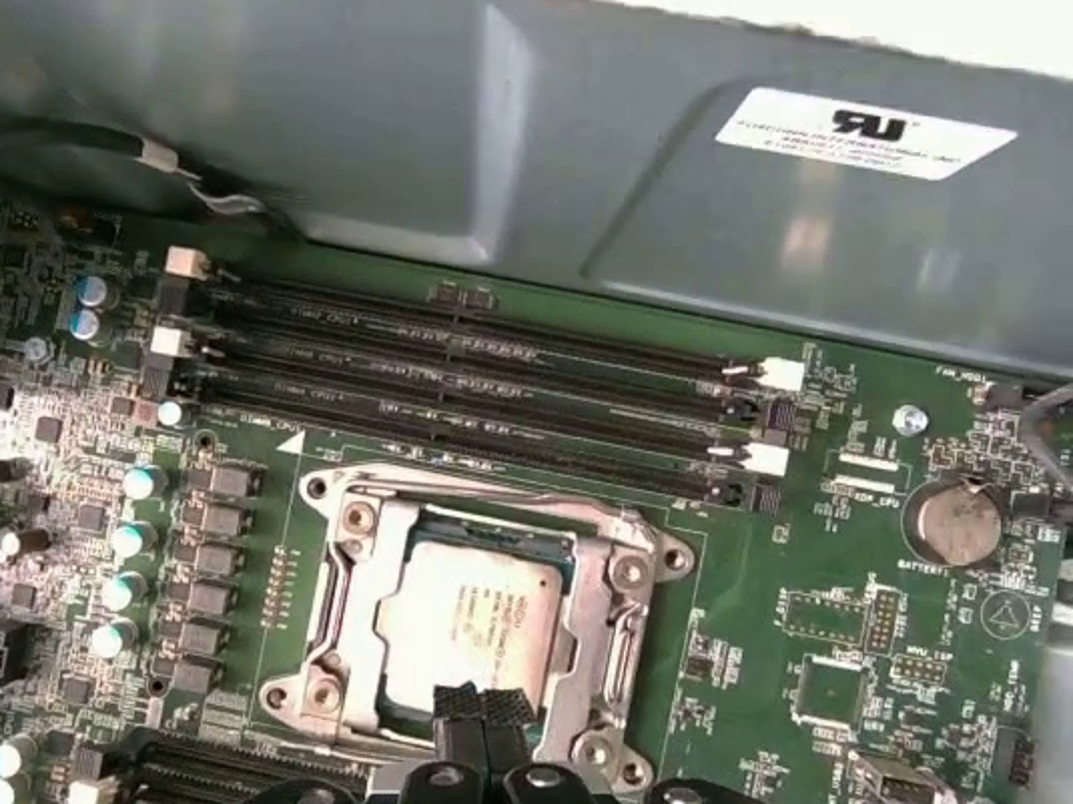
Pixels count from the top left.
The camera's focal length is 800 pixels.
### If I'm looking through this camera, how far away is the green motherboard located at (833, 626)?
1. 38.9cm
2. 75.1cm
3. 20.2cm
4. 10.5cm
3

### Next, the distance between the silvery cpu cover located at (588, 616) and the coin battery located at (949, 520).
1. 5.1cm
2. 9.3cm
2

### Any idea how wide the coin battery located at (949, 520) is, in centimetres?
2.3cm

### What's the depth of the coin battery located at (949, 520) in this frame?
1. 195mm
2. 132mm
1

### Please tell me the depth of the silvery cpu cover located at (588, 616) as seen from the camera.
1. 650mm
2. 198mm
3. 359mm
2

